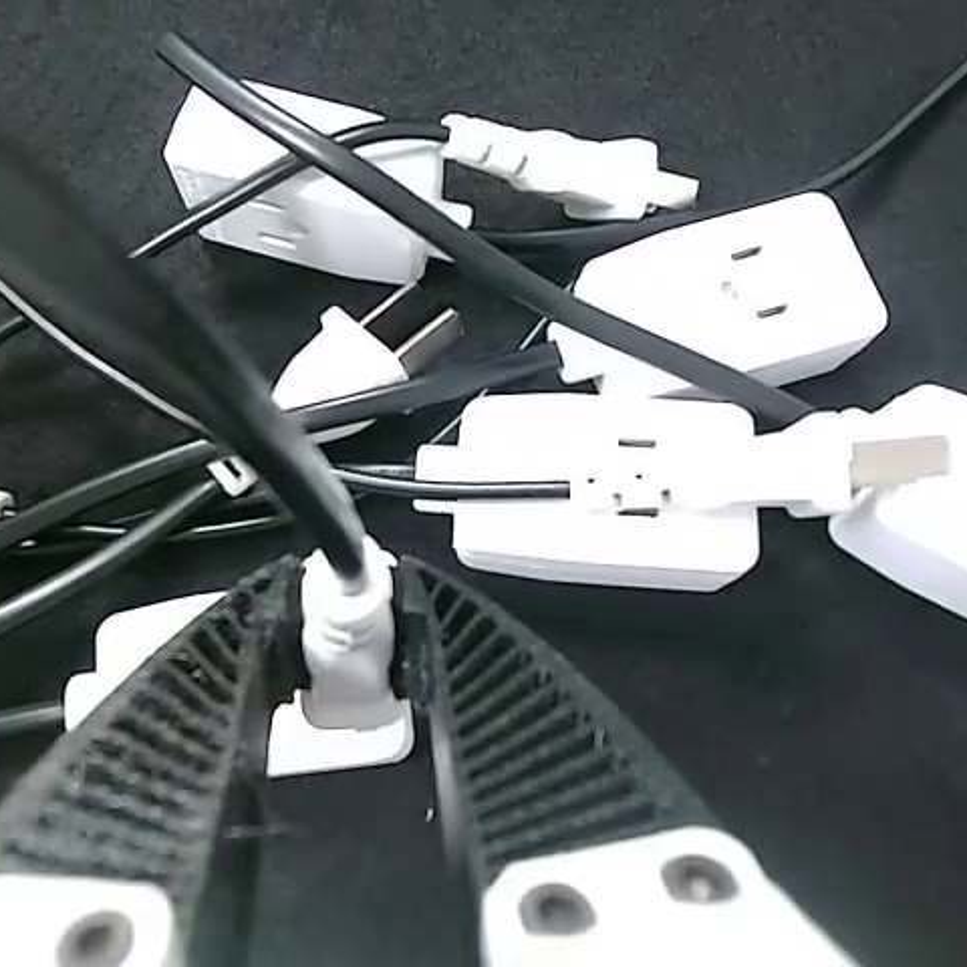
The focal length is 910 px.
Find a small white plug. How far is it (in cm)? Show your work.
Position in the image: (601, 180)
Edges: (564, 207), (573, 135)
Size in the image = √((573 − 564)² + (207 − 135)²) = 73 px
Physical size ≈ 1.3 cm
Distance from the camera = focal length × physical size / size in the image = 910 × 1.3 / 73 = 16.2 cm
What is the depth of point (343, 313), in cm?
17.2
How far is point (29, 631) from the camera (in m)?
0.166
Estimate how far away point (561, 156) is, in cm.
16.7
